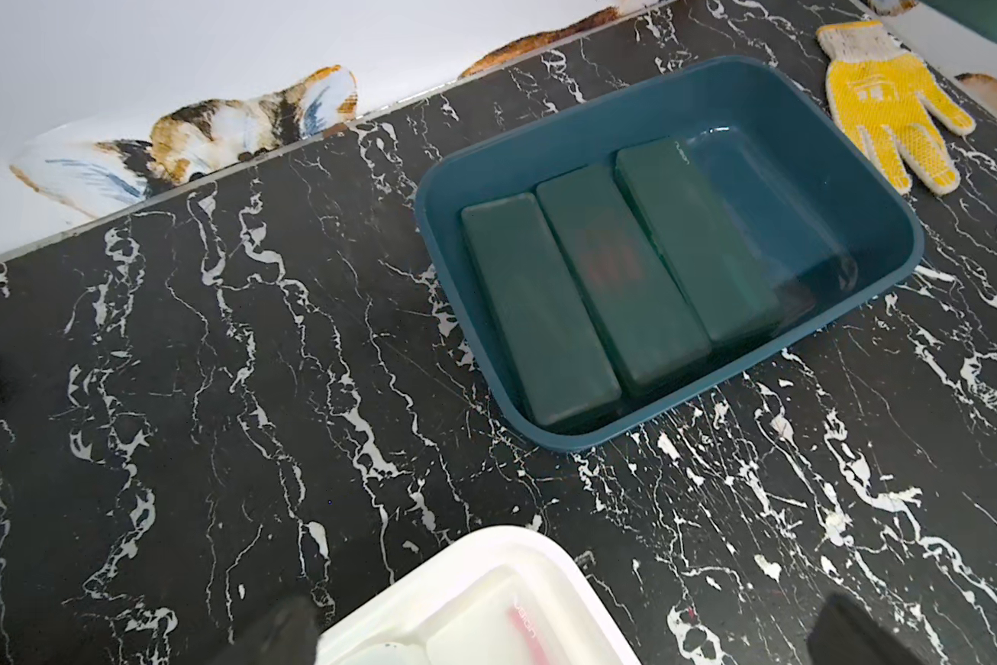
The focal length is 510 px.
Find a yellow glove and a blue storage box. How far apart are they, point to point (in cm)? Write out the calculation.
Yellow glove: at (883, 89), depth: about 55.3 cm
Blue storage box: at (832, 229), depth: about 45.7 cm
Gap in the image plane: about 19.1 cm
Depth gap = 55.3 - 45.7 = 9.6 cm
Total distance = sqrt(gap in the image plane^2 + depth gap^2) = sqrt(19.1^2 + 9.6^2) = 21.4 cm
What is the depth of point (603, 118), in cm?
45.0
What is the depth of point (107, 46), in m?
0.41
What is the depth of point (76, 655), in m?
0.32
